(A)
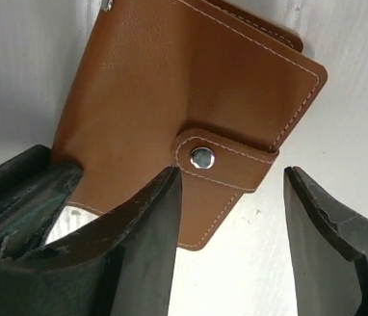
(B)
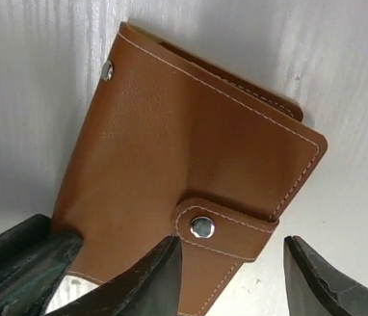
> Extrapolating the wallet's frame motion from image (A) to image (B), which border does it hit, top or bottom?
Bottom
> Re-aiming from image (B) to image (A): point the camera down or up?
Down
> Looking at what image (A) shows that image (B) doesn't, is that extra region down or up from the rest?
Down
